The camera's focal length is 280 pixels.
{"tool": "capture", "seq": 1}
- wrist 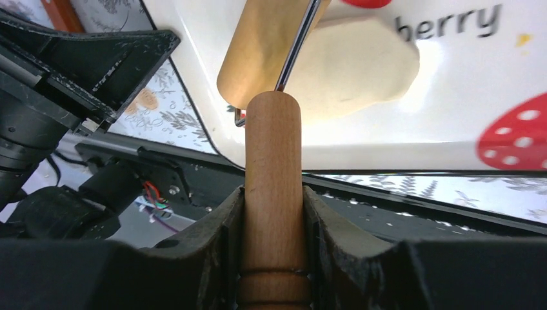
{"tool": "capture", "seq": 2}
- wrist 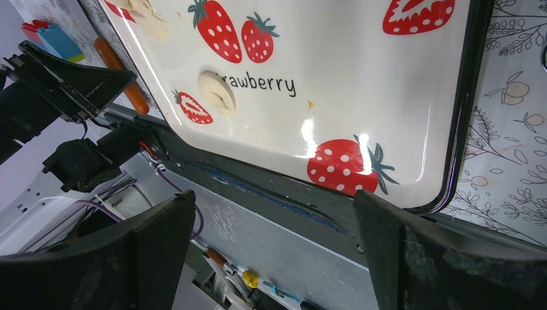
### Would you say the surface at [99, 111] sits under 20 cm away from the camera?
No

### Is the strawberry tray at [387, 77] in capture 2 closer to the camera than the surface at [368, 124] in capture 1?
Yes

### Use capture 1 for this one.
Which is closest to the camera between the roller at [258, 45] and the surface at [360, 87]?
roller at [258, 45]

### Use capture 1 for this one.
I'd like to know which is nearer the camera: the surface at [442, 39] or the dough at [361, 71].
surface at [442, 39]

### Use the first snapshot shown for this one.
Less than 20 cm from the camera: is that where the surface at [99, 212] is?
No

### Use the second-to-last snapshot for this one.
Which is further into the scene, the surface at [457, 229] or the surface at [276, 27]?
surface at [457, 229]

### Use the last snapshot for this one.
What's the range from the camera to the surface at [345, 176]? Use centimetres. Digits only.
26.0

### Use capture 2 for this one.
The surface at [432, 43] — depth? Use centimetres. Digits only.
15.1

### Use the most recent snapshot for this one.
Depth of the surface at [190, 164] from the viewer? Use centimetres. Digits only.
48.6

